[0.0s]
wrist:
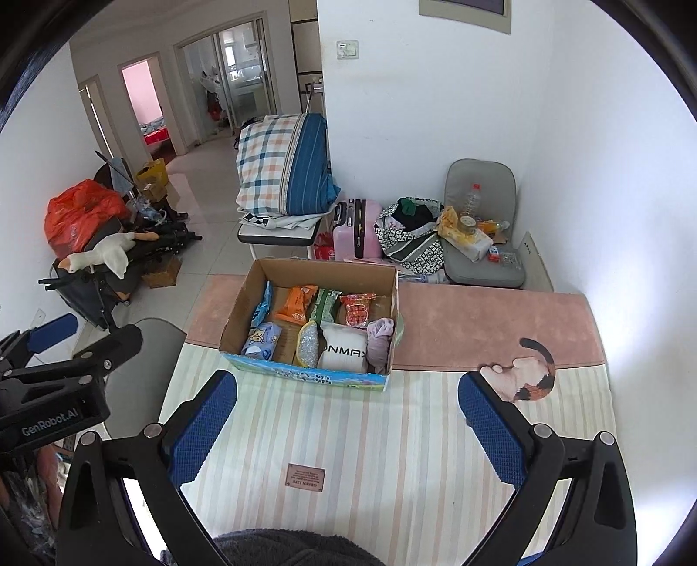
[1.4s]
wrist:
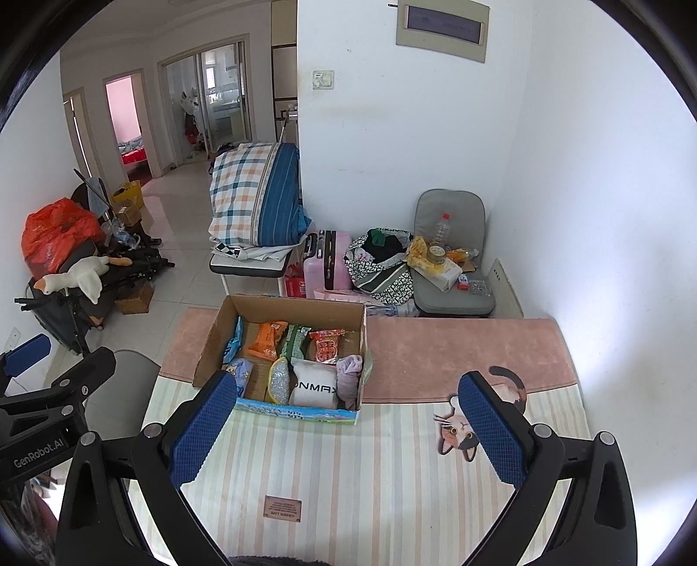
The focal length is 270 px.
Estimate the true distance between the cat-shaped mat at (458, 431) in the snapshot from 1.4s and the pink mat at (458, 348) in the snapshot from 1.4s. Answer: 9.1 in
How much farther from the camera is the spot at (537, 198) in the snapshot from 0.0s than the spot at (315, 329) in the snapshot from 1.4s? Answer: 10.3 in
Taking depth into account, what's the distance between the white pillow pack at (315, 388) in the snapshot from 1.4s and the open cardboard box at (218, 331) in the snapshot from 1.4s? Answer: 10.5 in
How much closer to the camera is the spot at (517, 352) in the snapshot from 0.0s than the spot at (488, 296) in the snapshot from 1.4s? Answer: 24.2 in
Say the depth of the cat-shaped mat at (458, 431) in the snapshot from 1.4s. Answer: 20.6 in
